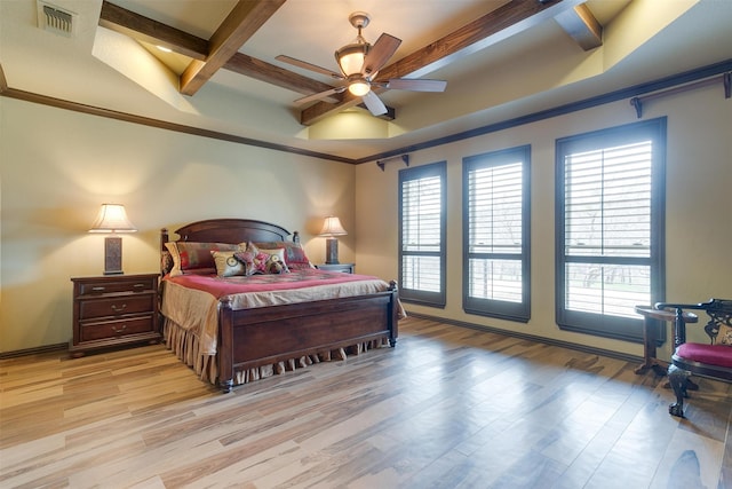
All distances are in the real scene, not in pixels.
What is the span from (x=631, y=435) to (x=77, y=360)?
463 cm

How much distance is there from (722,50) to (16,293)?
6.67 meters

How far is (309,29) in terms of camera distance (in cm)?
309

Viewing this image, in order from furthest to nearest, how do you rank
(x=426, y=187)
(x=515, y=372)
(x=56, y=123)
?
(x=426, y=187) > (x=56, y=123) > (x=515, y=372)

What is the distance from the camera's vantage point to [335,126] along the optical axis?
199 inches

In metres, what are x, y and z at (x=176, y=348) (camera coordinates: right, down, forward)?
(-1.93, 1.06, 3.62)

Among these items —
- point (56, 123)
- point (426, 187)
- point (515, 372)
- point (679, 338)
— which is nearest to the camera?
point (679, 338)

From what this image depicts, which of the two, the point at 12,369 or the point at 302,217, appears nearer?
the point at 12,369

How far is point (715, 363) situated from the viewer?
225 cm

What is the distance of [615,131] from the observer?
11.7 ft

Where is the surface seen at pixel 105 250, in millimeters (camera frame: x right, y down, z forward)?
(-2838, 62, 3869)

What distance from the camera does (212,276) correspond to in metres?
4.07

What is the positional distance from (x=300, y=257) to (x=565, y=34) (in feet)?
12.9

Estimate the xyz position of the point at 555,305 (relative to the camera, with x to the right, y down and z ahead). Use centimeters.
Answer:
(215, 69, 402)

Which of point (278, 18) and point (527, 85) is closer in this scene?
point (278, 18)

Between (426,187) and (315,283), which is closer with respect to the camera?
(315,283)

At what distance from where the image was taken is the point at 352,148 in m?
5.64

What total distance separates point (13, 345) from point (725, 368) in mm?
5949

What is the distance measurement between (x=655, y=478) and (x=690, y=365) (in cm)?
97

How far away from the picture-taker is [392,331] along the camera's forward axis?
3.94 m

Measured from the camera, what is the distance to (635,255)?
3.46m

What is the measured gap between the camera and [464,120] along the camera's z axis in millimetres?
4391

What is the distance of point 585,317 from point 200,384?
3.81 m
